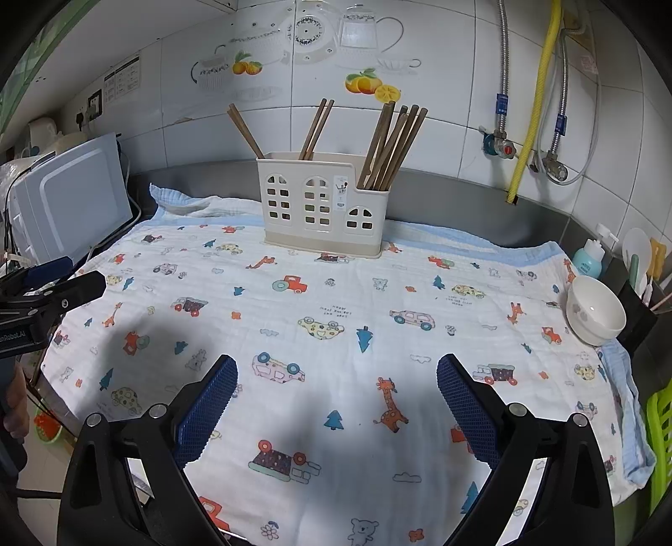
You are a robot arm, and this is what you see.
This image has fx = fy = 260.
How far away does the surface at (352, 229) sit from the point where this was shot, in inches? 14.6 inches
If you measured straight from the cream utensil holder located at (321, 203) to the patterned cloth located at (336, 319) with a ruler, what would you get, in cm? 16.7 centimetres
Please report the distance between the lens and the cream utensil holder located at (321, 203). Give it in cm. 35.1 centimetres
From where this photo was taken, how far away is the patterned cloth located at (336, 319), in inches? 11.4 inches
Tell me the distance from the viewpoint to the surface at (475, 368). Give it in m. 0.238 metres
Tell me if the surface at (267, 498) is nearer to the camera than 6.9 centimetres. no
